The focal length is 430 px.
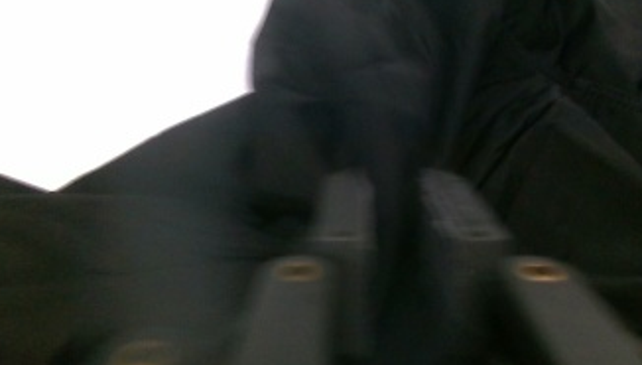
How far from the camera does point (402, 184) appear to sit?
110mm

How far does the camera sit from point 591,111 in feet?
0.424

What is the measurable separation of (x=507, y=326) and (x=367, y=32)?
0.098 metres

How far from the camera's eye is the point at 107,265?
0.339 ft

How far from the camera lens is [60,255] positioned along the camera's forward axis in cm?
10.5

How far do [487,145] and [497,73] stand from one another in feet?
0.096

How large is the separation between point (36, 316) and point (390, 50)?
0.115 meters

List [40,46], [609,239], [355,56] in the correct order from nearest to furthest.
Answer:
1. [609,239]
2. [355,56]
3. [40,46]

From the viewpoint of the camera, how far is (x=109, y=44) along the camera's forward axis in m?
0.159

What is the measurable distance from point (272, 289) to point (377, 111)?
66 mm

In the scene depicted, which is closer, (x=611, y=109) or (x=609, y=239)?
(x=609, y=239)

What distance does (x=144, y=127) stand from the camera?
0.144 m

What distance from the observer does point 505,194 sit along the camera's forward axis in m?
0.114

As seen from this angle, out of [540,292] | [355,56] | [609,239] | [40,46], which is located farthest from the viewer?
[40,46]

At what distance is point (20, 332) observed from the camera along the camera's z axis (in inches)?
3.81

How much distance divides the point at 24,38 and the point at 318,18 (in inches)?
4.29

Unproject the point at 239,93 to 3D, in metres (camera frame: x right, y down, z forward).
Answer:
(-0.027, -0.029, 0.143)

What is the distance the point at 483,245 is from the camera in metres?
0.075

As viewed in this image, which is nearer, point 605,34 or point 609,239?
point 609,239

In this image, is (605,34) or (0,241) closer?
(0,241)

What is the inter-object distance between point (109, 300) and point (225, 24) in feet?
0.351

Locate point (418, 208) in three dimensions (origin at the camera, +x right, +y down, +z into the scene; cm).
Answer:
(2.4, 0.6, 10.4)

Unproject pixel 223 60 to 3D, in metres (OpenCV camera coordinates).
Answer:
(-0.035, -0.044, 0.155)
